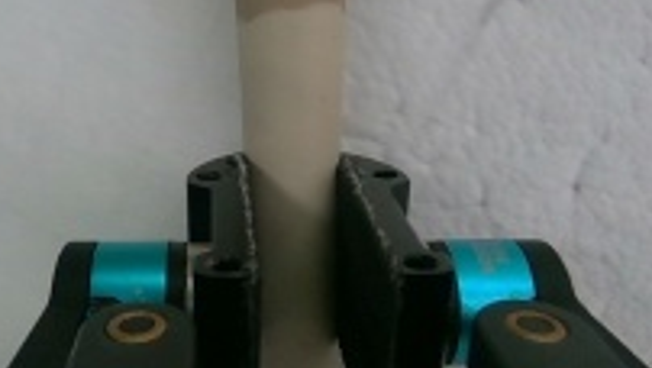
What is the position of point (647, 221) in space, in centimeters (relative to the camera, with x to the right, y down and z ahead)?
(4.6, 0.5, 11.1)

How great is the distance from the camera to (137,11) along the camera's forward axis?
0.405ft

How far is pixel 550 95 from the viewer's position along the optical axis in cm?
11.5

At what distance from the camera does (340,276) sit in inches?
3.63

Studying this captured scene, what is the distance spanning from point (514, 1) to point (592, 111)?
0.021 metres

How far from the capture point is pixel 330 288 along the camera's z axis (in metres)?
0.093

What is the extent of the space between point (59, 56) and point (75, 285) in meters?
0.060

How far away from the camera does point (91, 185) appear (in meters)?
0.119

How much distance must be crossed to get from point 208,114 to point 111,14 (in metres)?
0.027

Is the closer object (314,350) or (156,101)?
(314,350)

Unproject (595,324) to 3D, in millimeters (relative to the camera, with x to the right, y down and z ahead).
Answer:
(28, 15, 79)

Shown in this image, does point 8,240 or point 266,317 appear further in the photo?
point 8,240

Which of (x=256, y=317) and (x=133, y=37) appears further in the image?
(x=133, y=37)

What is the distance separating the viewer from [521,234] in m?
0.112

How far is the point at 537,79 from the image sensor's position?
115mm

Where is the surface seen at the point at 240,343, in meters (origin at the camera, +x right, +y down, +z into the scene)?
(-0.009, 0.017, 0.072)

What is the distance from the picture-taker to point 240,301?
0.071m

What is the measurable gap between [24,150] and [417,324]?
8.3 centimetres

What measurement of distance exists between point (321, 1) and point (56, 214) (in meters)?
0.062

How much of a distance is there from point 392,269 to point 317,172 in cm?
2.3

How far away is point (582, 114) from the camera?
0.374ft
